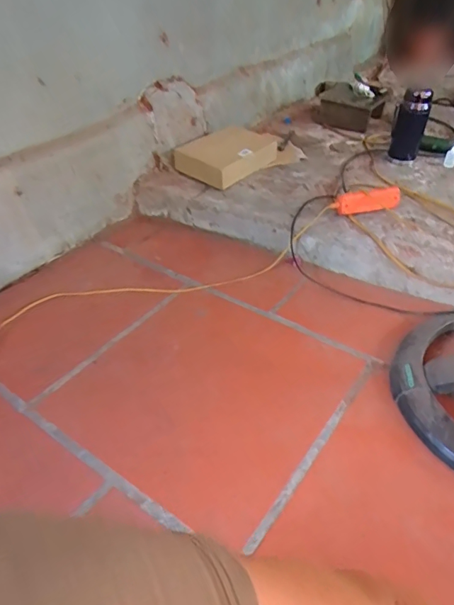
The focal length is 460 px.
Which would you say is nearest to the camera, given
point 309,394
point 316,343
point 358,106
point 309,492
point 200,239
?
point 309,492

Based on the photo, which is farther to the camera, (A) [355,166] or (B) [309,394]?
(A) [355,166]

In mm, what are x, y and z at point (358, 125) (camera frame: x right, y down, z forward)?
(556, -750, 1933)

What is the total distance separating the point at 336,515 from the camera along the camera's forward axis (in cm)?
73.9

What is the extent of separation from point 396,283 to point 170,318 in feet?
1.93

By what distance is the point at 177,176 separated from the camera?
4.933 feet

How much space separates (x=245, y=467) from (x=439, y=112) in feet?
6.53

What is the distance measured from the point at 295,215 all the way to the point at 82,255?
0.64 metres

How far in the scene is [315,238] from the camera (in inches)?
49.74

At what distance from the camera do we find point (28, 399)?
3.159ft

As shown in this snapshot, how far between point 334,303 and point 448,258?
311mm

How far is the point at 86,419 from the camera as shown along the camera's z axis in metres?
0.94

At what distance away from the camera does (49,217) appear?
128.2 cm

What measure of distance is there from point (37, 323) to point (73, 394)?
228 mm

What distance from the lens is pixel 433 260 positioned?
3.767 feet

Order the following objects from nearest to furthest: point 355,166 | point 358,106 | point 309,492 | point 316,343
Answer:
point 309,492 < point 316,343 < point 355,166 < point 358,106

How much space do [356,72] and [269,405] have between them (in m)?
2.27

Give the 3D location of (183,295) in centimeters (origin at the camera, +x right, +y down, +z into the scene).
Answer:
(-11.5, -1.9, 119.8)

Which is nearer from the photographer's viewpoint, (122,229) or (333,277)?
(333,277)

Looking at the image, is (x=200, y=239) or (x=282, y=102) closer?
(x=200, y=239)

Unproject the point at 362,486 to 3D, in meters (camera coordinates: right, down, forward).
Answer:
(0.233, 0.315, 0.780)

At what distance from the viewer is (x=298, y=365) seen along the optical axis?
96.9 cm

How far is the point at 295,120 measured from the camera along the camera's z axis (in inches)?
77.48
